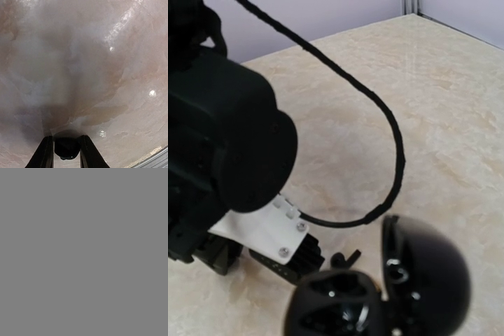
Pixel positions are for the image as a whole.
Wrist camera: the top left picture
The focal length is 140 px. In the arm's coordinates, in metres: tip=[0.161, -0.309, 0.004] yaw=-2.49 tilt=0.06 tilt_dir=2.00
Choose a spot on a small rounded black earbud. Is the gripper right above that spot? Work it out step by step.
Small rounded black earbud: pixel (65, 148)
Where the gripper would land: (66, 142)
Offset right in the picture ≈ 0.000 m
Offset up in the picture ≈ 0.006 m (measured in the arm's xy plane; from this camera angle, the point appears below the landing spot)
Picture right, in the arm's axes = (cos(yaw), sin(yaw)) = (cos(-2.49), sin(-2.49)) = (-0.795, -0.606)
Picture up, in the arm's axes = (-sin(yaw), cos(yaw)) = (0.606, -0.795)
Move = offset right · picture right + offset up · picture up = 0.000 · (-0.795, -0.606) + 0.006 · (0.606, -0.795) = (0.004, -0.005) m
New position = tip + move = (0.161, -0.309) + (0.004, -0.005) = (0.165, -0.314) m
Length of the move = √(0.004² + (-0.005)²) = 0.006 m
Lined up (within 0.02 m)? 0.006 < 0.02, so yes
